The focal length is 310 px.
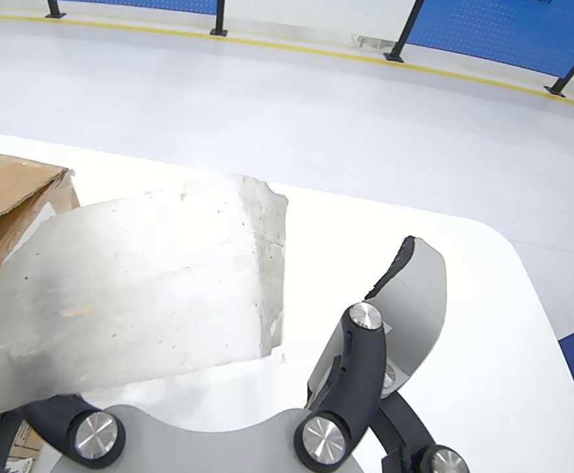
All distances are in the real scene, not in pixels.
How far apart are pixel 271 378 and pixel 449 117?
238.8 cm

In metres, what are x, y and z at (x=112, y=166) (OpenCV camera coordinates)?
(-0.236, -0.092, 0.381)

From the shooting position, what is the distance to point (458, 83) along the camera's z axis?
264.2cm

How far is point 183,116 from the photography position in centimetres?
161.0

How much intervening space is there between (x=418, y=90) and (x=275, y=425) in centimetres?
273.0

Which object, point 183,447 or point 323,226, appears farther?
point 323,226

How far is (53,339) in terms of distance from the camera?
7.1 centimetres

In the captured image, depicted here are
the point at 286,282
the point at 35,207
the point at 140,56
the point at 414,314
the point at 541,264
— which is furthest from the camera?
the point at 140,56

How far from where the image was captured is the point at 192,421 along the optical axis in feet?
0.77

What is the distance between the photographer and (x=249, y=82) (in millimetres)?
1982

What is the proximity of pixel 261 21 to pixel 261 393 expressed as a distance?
9.232 feet

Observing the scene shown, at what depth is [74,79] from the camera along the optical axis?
5.363 ft

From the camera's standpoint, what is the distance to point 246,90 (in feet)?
6.28

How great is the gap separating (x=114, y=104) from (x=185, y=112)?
397mm

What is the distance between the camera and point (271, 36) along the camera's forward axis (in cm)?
254.8

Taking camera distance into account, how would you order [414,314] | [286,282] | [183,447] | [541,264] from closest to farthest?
[183,447]
[414,314]
[286,282]
[541,264]

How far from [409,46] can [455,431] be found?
120.82 inches

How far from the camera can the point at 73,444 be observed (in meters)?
0.05

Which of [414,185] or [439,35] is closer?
[414,185]

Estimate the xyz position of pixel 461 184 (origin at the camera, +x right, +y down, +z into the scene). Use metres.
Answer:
(0.871, -0.261, 1.746)

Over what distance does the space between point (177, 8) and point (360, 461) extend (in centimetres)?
295.4

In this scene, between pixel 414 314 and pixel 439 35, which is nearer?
pixel 414 314

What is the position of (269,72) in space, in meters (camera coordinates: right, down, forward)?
(-0.133, -1.120, 2.121)
